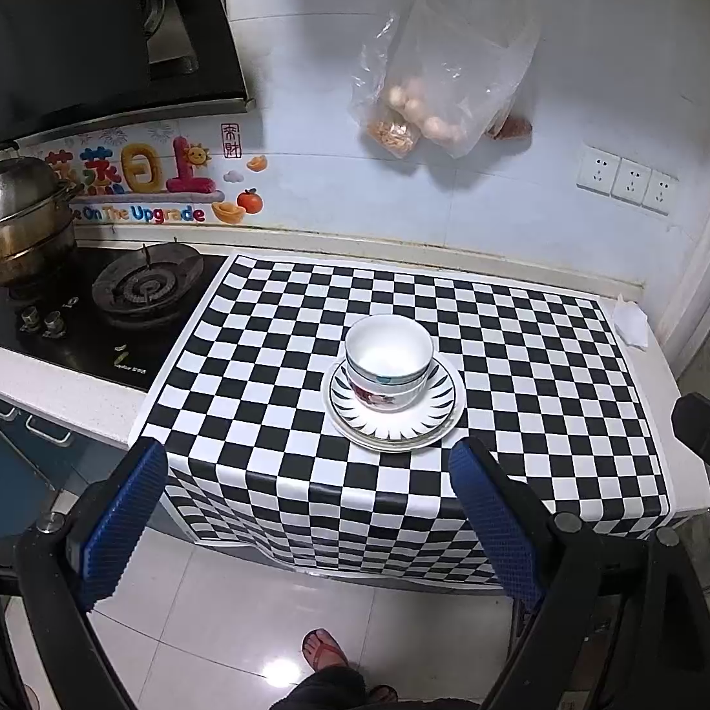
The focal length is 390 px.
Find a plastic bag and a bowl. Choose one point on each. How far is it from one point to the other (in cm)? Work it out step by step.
Plastic bag: pixel (438, 67), depth ≈ 50.5 cm
Bowl: pixel (387, 349), depth ≈ 51.4 cm
Gap in the image plane ≈ 46.1 cm
Depth gap = 51.4 - 50.5 = 0.9 cm
Total distance = √(gap in the image plane² + depth gap²) = √(46.1² + 0.9²) = 46.1 cm
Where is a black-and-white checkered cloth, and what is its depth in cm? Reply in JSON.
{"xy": [265, 472], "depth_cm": 48.2}
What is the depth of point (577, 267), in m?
0.728
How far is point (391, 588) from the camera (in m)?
0.928
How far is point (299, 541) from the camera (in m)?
0.597
